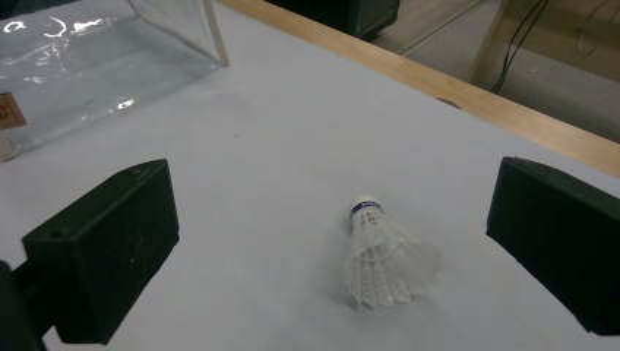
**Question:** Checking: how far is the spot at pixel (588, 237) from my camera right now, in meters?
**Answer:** 0.065 meters

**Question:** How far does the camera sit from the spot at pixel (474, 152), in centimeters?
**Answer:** 31.8 centimeters

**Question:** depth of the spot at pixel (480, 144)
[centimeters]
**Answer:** 32.7 centimeters

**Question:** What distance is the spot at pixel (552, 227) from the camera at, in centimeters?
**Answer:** 7.2 centimeters

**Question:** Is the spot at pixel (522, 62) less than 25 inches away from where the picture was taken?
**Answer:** no

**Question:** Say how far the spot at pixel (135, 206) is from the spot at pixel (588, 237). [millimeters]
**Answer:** 96 millimeters

